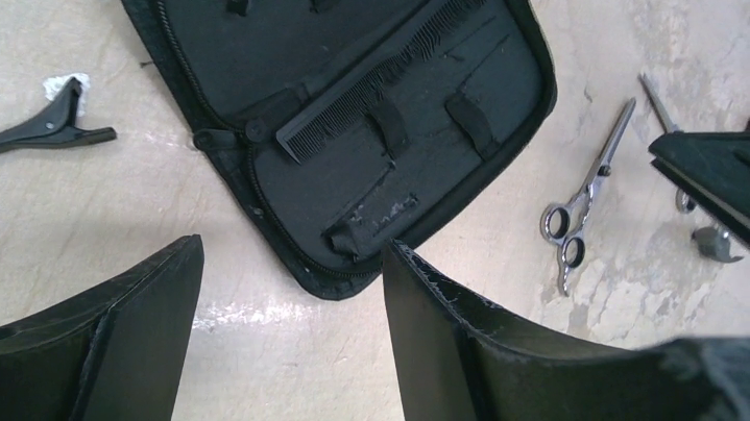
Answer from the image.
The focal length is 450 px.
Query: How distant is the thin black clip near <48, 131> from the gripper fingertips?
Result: approx 9.9 cm
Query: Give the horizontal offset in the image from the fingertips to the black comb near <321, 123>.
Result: 1.2 cm right, approximately.
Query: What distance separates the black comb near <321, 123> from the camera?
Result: I'd say 21.8 cm.
